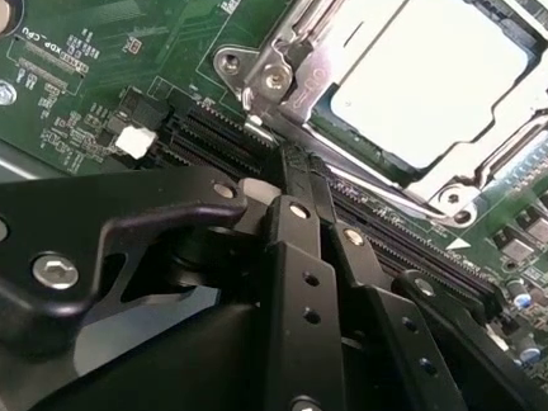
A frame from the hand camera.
whats closer to the camera the green motherboard at (160, 17) or pixel (43, 146)

green motherboard at (160, 17)

how far is pixel (325, 118) from the green motherboard at (160, 17) in real life
[cm] Just the number.

5.5

Which one is closer to the lens, pixel (192, 242) or pixel (325, 118), in this image?

pixel (192, 242)

Estimate the real-world distance between pixel (492, 150) and pixel (483, 319). [cm] Just the number.

6.9

Nearer to camera: pixel (62, 387), or pixel (492, 150)?

pixel (62, 387)

How far does the camera sit from pixel (483, 319) (cm)? Just the number.

18.9

Quick one: depth of pixel (228, 275) (cm)? Just the number.

11.2

What's the spatial distance between pixel (43, 146) and pixel (62, 387) (cm)? Just the number.

11.6

